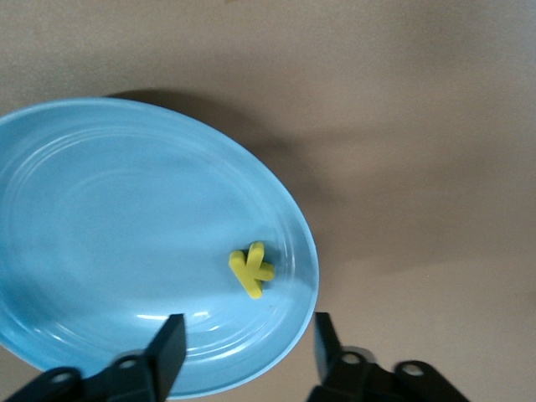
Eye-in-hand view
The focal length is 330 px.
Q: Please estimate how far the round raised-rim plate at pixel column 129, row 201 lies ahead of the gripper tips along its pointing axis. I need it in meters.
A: Approx. 0.018 meters
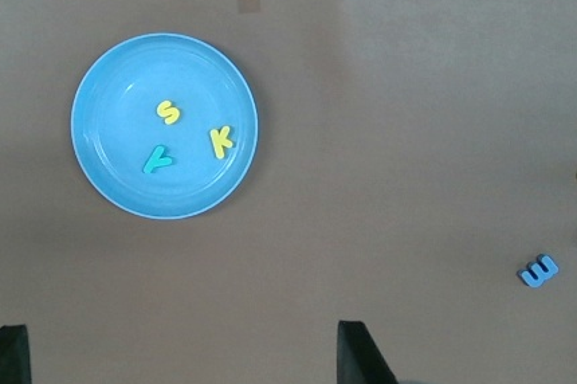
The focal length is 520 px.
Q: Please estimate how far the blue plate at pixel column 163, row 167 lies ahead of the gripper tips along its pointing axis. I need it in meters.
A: Approx. 0.410 meters
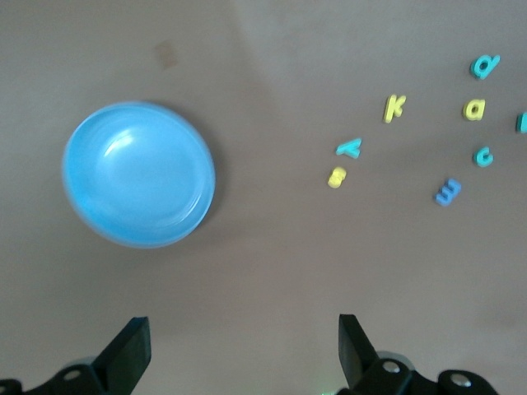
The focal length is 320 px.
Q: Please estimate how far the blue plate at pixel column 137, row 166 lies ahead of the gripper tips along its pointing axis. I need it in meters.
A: Approx. 0.287 meters
